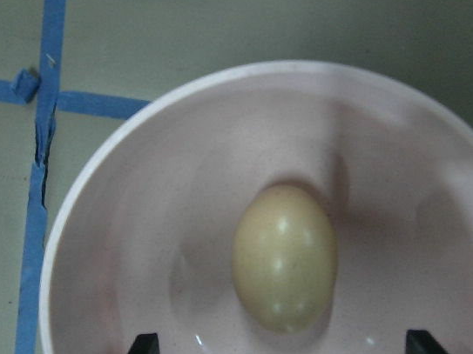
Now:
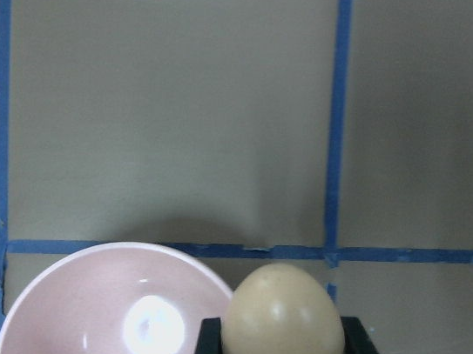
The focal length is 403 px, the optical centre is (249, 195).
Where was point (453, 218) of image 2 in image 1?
out of view
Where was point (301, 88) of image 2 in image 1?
out of view
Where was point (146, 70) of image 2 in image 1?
out of view
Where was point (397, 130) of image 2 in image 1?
out of view
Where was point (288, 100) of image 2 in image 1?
out of view
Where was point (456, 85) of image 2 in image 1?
out of view
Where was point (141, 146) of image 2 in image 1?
out of view
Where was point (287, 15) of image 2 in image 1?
out of view
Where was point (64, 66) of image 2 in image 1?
out of view
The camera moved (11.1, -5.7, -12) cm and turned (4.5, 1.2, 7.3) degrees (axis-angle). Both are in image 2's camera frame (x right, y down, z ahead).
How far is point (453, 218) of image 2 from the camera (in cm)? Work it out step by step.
In image 1: out of view, so can't triangulate
Depth by eye ≈ 30.1 cm
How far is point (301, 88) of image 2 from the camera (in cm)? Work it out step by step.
In image 1: out of view, so can't triangulate
Depth by eye ≈ 29.7 cm
